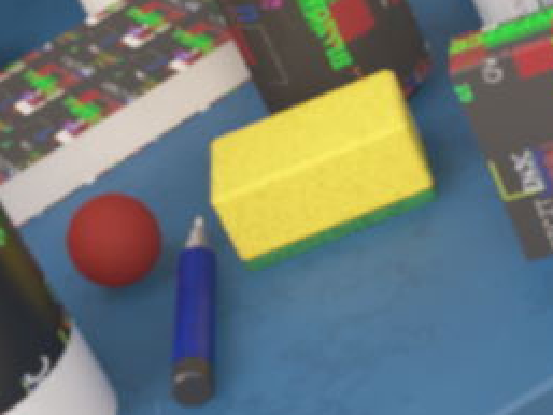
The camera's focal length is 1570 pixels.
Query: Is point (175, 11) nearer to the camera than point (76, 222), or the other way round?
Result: point (76, 222)
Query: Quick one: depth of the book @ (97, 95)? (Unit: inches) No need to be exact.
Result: roughly 33 inches
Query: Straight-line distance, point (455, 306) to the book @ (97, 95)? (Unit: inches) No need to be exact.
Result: roughly 12 inches
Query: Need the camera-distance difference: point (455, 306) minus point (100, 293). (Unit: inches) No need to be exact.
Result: roughly -5 inches
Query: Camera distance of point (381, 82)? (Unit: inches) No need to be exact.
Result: roughly 27 inches
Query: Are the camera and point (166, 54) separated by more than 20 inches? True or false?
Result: true
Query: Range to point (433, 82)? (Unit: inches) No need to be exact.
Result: roughly 30 inches
